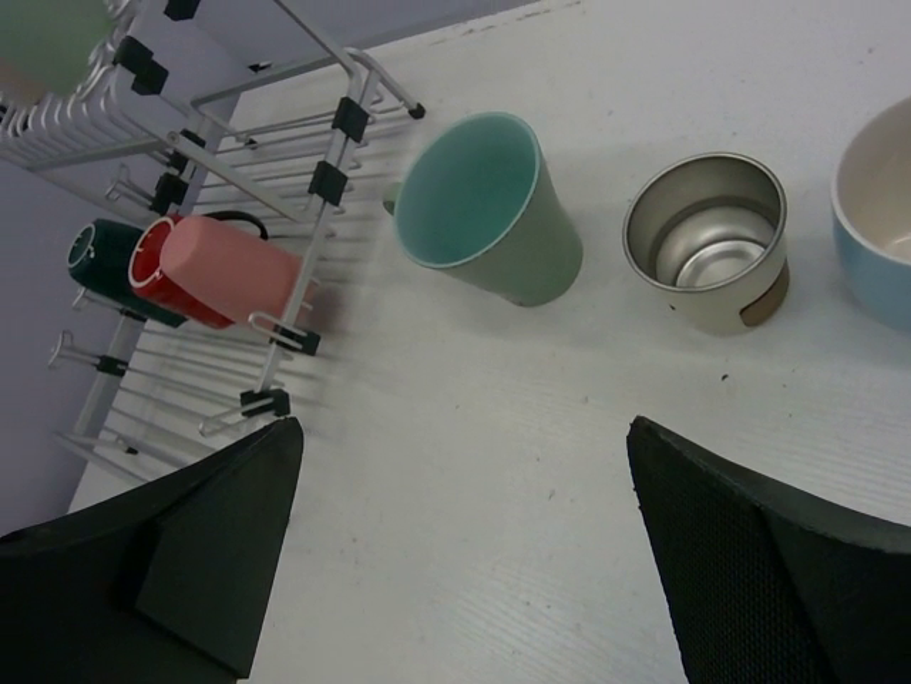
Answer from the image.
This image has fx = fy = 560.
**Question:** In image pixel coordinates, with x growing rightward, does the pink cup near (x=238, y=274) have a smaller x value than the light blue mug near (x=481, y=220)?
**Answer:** Yes

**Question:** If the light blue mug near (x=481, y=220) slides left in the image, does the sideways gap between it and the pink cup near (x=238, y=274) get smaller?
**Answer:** Yes

